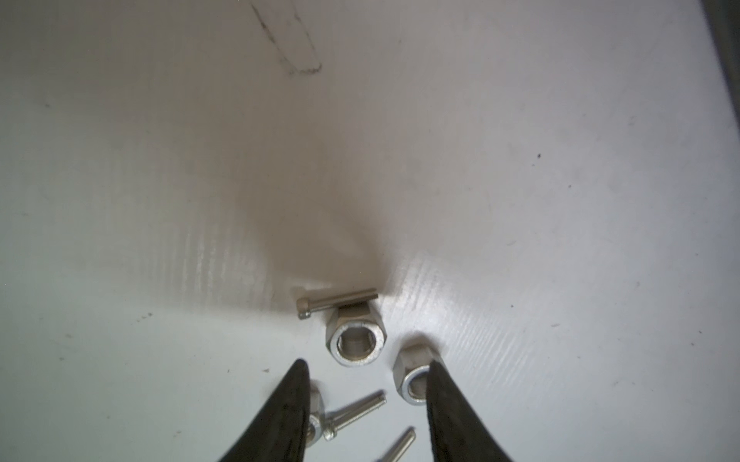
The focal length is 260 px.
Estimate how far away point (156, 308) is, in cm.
10.6
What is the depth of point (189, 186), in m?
0.094
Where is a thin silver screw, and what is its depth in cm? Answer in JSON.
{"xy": [306, 305], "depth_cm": 11.1}
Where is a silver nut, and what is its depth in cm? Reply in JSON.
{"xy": [355, 331], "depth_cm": 11.7}
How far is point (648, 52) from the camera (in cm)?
10.0
